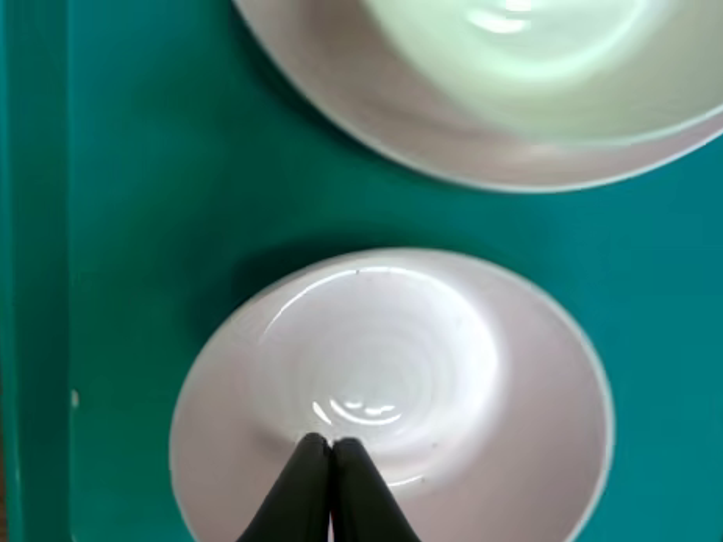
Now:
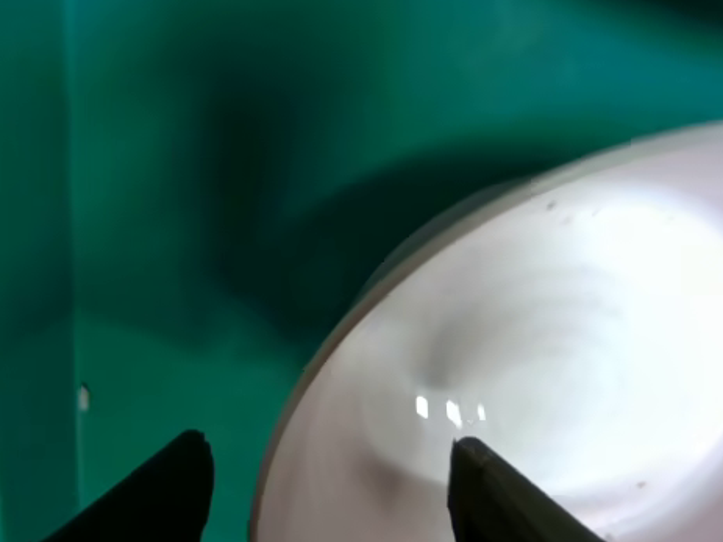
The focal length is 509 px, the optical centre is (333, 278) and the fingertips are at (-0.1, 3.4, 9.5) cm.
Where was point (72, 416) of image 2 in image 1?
[67, 410]
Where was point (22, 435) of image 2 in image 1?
[36, 422]
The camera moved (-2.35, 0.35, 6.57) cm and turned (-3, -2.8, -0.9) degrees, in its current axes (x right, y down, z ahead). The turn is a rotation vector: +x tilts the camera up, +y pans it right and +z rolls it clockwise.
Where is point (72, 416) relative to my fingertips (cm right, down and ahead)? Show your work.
In image 1: (67, 410)
Lens distortion: small
Without the rotation = (67, 410) rotated by (3, 2.8, 0.9) degrees = (99, 375)
Parallax in y = 375 − 416 = -41 px
Pixels from centre = 375 − 278 = 97 px
Depth = (focal length × move down − pixels from centre × move ahead) / parallax = (509 × 0.35 − 97 × 6.57) / (-41) = (178.15 − 637.29) / (-41) = -459.14 / (-41) = 11.2 cm
Right of the camera = (x − centre x) × depth / focal length = (72 − 333) × 11.2 / 509 = -5.7 cm
Down from the camera = (y − centre y) × depth / focal length = (416 − 278) × 11.2 / 509 = 3.0 cm
From the fingertips = (right, down, depth) − fingertips = (-5.7, 3.0, 11.2) − (-0.1, 3.4, 9.5) = (-5.6, -0.4, 1.7) cm
Between the fingers? no
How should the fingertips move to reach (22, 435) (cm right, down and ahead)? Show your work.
In image 1: (36, 422)
Lens distortion: small
Without the rotation = (36, 422) rotated by (3, 2.8, 0.9) degrees = (70, 386)
Parallax in y = 386 − 435 = -49 px
Pixels from centre = 386 − 278 = 108 px
Depth = (focal length × move down − pixels from centre × move ahead) / parallax = (509 × 0.35 − 108 × 6.57) / (-49) = (178.15 − 709.56) / (-49) = -531.41 / (-49) = 10.8 cm
Right of the camera = (x − centre x) × depth / focal length = (22 − 333) × 10.8 / 509 = -6.6 cm
Down from the camera = (y − centre y) × depth / focal length = (435 − 278) × 10.8 / 509 = 3.3 cm
From the fingertips = (right, down, depth) − fingertips = (-6.6, 3.3, 10.8) − (-0.1, 3.4, 9.5) = (-6.5, -0.1, 1.3) cm
Between the fingers? no
